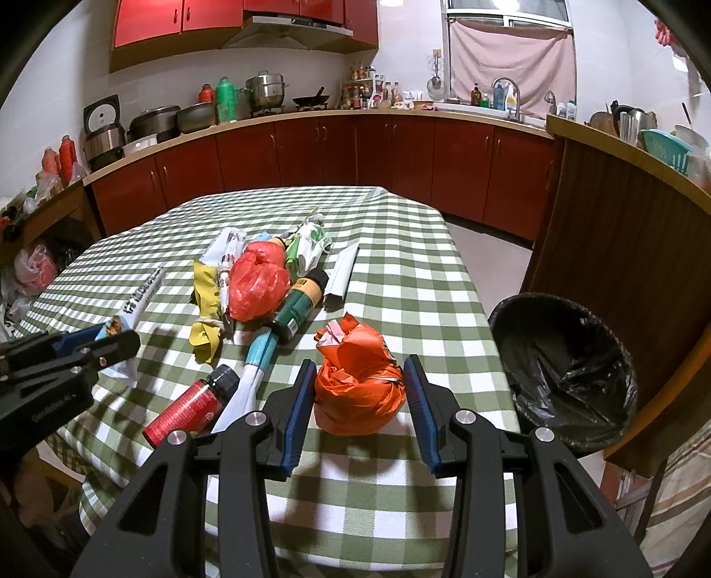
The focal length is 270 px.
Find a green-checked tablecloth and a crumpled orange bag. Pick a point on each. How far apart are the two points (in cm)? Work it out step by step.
Green-checked tablecloth: at (400, 285), depth ≈ 23.0 cm
Crumpled orange bag: at (358, 387), depth ≈ 10.2 cm
Difference across the image ≈ 5.8 cm
Depth difference = 23.0 - 10.2 = 12.8 cm
Total distance = sqrt(difference across the image^2 + depth difference^2) = sqrt(5.8^2 + 12.8^2) = 14.1 cm
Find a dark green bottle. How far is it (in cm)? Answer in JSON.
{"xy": [300, 303], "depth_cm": 19.1}
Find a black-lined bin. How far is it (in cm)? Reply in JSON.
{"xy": [565, 369], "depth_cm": 30.1}
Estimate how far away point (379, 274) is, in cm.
24.1
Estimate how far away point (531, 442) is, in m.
0.060
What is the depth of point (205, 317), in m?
0.187
